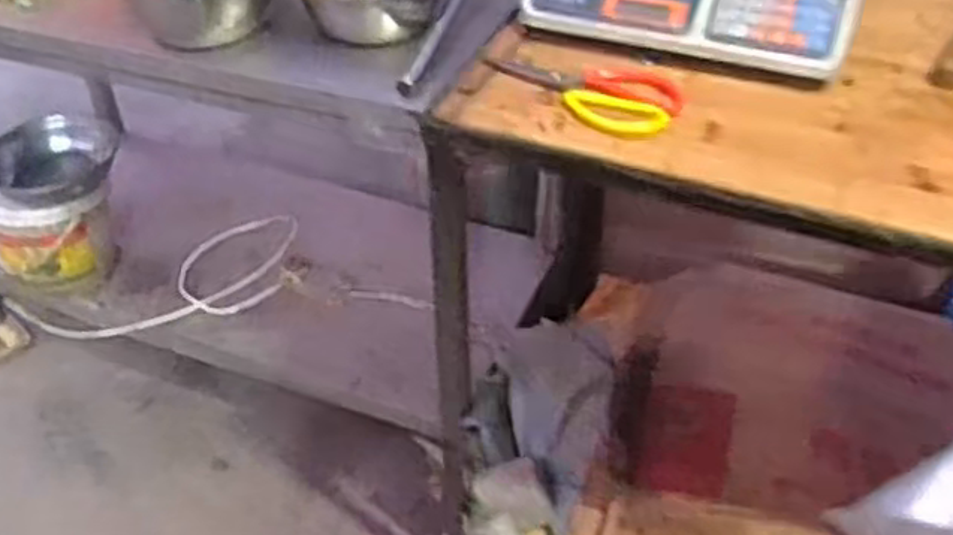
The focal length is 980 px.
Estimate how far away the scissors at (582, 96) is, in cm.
92.4
